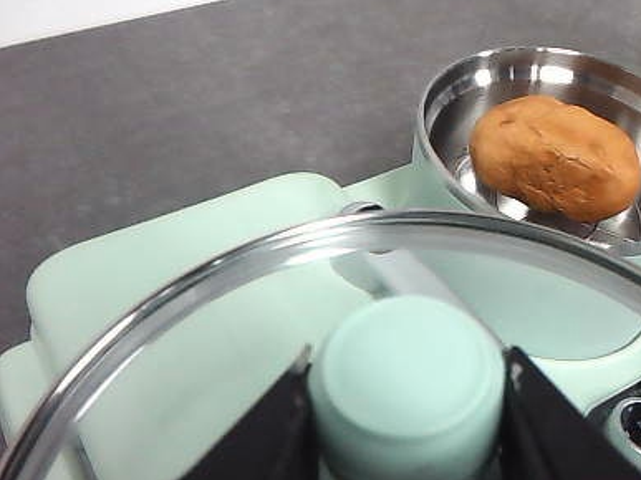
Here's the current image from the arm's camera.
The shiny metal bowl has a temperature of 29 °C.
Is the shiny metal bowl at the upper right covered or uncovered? Uncovered
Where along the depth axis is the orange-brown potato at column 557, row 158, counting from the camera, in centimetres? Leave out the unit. 37.0
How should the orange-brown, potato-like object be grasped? Gently around its middle
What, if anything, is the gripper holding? The gripper is holding the round mint-green knob of a clear lid with a metal rim.
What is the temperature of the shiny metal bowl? The temperature of the shiny metal bowl is 29 °C.
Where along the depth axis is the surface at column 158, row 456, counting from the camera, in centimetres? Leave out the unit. 31.1
